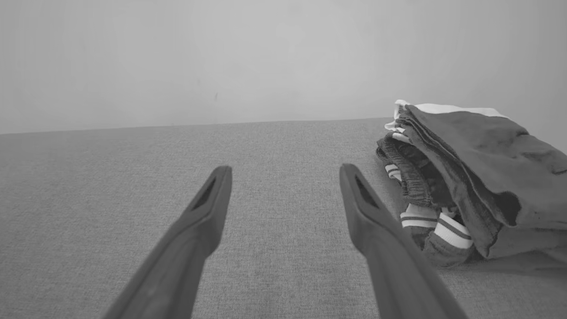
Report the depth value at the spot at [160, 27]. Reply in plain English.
It's about 57.4 cm away.
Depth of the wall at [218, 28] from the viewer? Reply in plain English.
About 57.2 cm from the camera.
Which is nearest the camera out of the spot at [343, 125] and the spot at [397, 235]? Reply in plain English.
The spot at [397, 235] sits closer.
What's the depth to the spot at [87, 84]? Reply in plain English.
Looks like 63.7 cm.
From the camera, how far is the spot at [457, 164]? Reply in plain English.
I'd estimate 19.6 cm.
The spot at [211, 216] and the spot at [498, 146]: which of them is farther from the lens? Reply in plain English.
Farther: the spot at [498, 146]
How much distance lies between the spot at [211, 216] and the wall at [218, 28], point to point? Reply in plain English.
Estimated: 58.0 cm.
